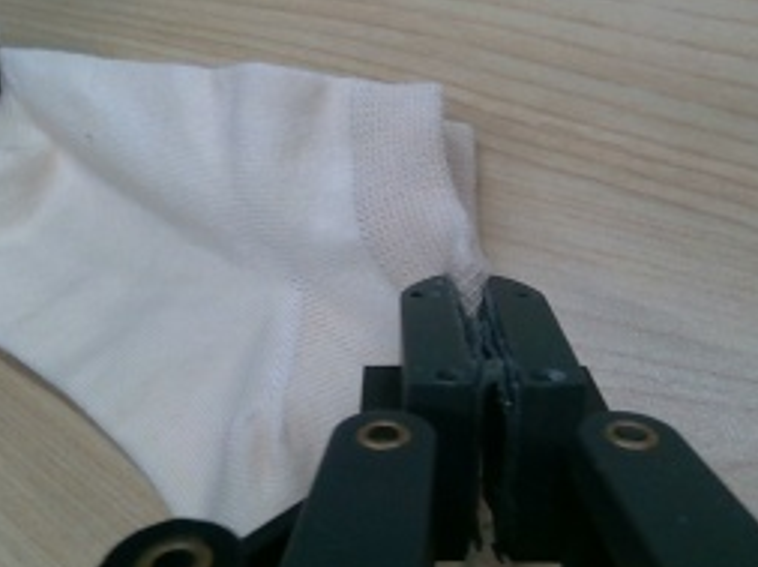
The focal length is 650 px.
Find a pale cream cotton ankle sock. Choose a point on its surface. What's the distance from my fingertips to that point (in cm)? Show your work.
Where the fingertips would meet: at (466, 334), depth ≈ 11.2 cm
Pale cream cotton ankle sock: at (172, 220), depth ≈ 15.5 cm
Ahead = object depth - fingertip depth = 15.5 - 11.2 = 4.3 cm
Right of the fingertips ≈ -6.7 cm
Down from the fingertips ≈ -2.5 cm
Distance = √(ahead² + right² + down²) = √(4.3² + (-6.7)² + (-2.5)²) = 8.3 cm
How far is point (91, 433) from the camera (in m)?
0.139
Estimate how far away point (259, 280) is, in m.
0.137
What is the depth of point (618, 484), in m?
0.062
